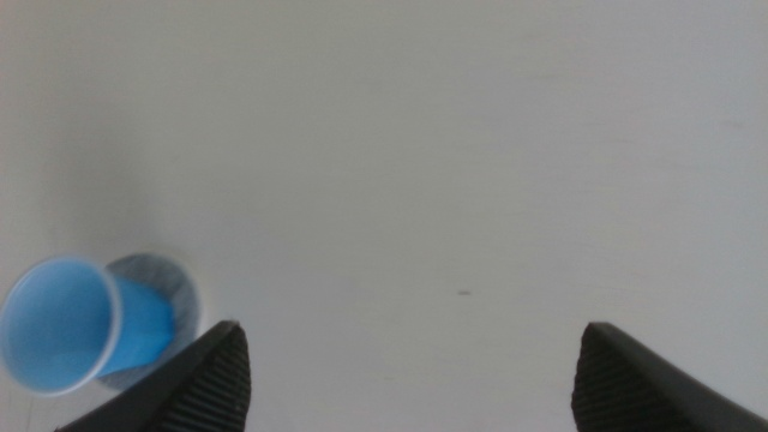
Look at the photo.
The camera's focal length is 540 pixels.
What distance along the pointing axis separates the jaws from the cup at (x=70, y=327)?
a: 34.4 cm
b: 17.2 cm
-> b: 17.2 cm
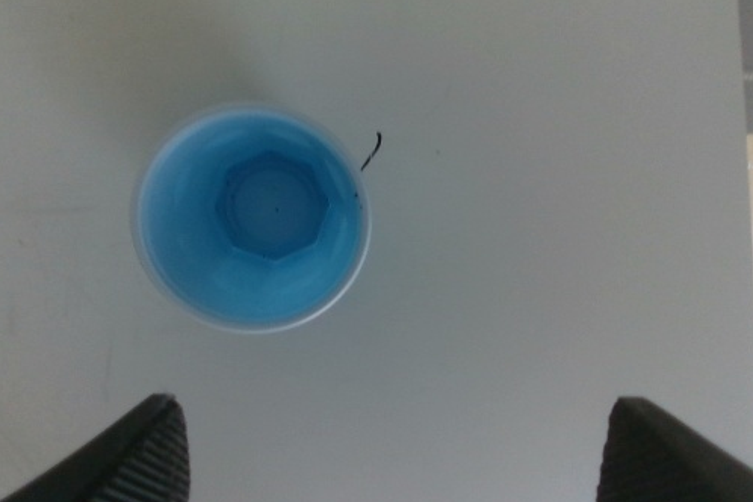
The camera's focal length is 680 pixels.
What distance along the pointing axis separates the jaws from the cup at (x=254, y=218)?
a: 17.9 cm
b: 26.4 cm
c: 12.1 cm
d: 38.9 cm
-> a: 17.9 cm
